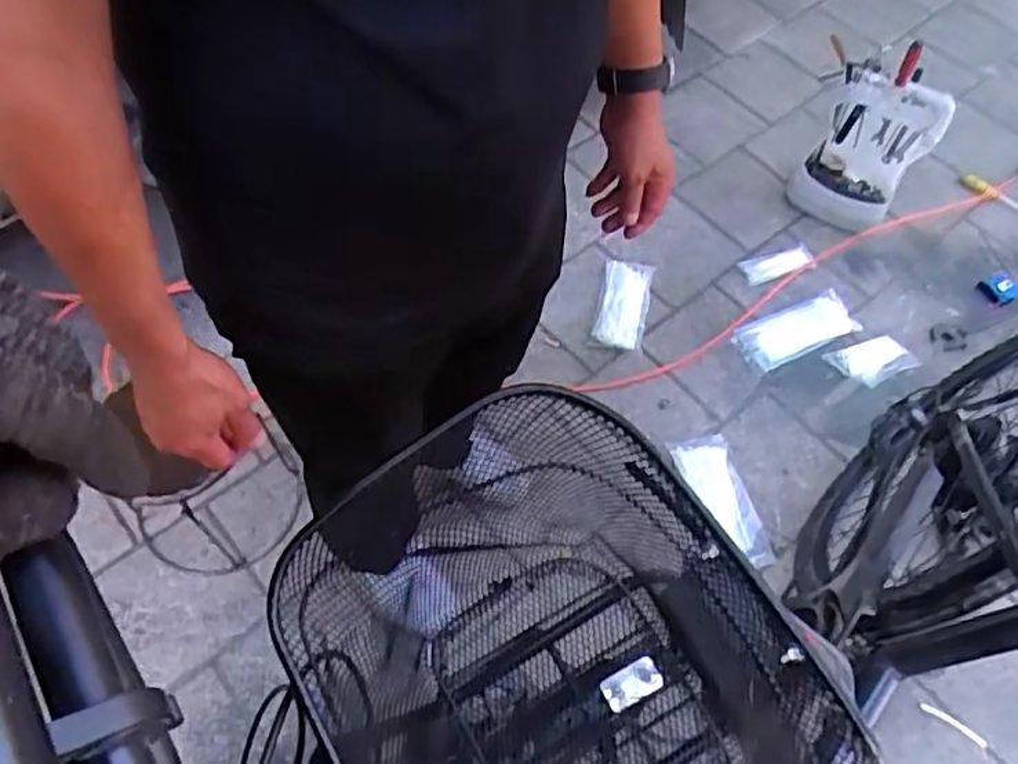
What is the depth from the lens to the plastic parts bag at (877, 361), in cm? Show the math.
Edges: (823, 356), (918, 365)
Real size across the line of sight ≈ 20.8 cm
Size in the image = √((918 - 823)² + (365 - 356)²) = 95 px
Focal length ≈ 780 px
Depth = focal length × real size / size in the image = 780 × 20.8 / 95 = 170.8 cm
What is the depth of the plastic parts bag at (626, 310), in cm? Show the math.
Edges: (632, 262), (613, 349)
Real size across the line of sight ≈ 19.6 cm
Size in the image = √((632 - 613)² + (349 - 262)²) = 89 px
Depth = focal length × real size / size in the image = 780 × 19.6 / 89 = 171.8 cm
